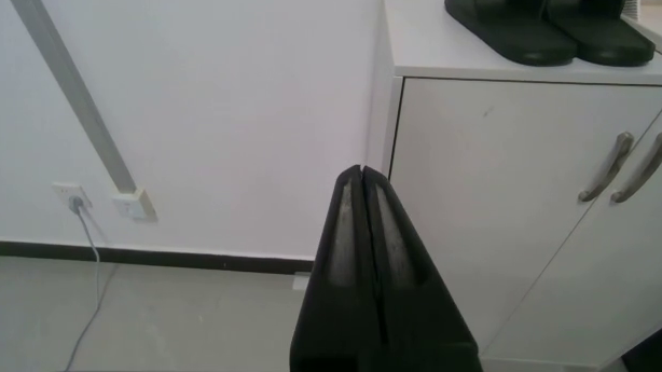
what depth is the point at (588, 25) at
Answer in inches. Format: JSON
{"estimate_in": 14.2}
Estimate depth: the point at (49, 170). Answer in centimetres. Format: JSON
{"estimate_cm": 86.9}
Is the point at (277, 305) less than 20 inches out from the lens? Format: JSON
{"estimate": false}
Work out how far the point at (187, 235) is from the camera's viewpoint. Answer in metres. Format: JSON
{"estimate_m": 1.003}
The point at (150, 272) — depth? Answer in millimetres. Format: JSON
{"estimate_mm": 1073}
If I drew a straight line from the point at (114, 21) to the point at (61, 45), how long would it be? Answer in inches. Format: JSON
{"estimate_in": 5.2}
